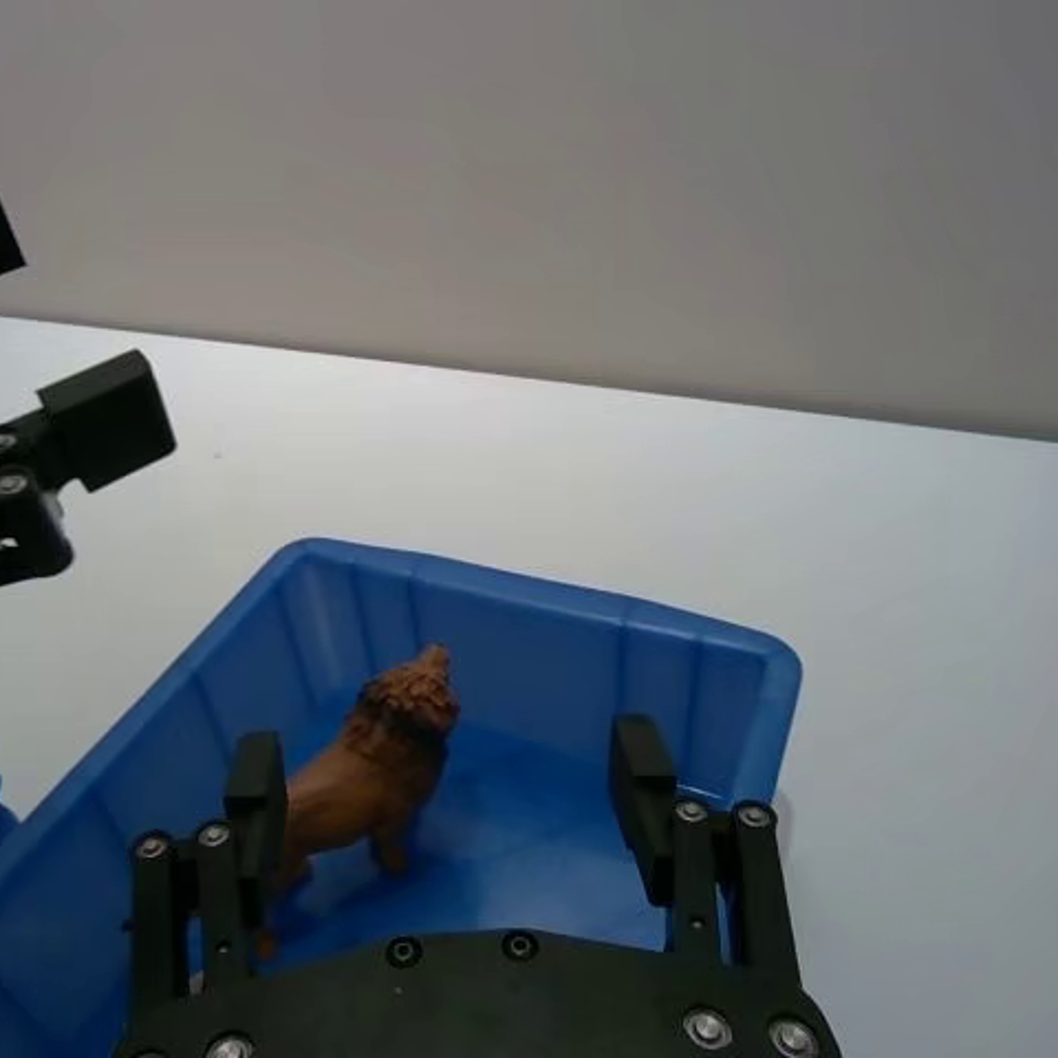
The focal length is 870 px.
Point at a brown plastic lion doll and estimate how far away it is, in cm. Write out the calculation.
Pixel: (373, 774)
Opposite edges: (323, 749), (433, 795)
Apparent size = √((433 - 323)² + (795 - 749)²) = 119 px
Physical size ≈ 3.6 cm
Depth = focal length × physical size / apparent size = 870 × 3.6 / 119 = 26.3 cm
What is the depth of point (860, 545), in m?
0.384
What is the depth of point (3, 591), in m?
0.436
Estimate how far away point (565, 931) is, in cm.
26.0
